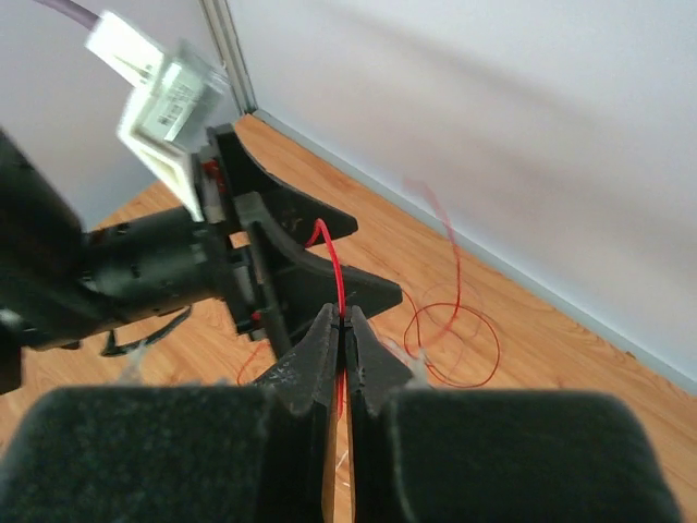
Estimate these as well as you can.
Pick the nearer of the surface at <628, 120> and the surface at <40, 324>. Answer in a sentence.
Of the two, the surface at <628, 120> and the surface at <40, 324>, the one nearest the camera is the surface at <40, 324>.
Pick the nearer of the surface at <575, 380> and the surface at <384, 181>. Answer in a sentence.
Of the two, the surface at <575, 380> and the surface at <384, 181>, the one nearest the camera is the surface at <575, 380>.
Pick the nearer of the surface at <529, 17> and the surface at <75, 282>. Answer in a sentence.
Of the two, the surface at <529, 17> and the surface at <75, 282>, the one nearest the camera is the surface at <75, 282>.
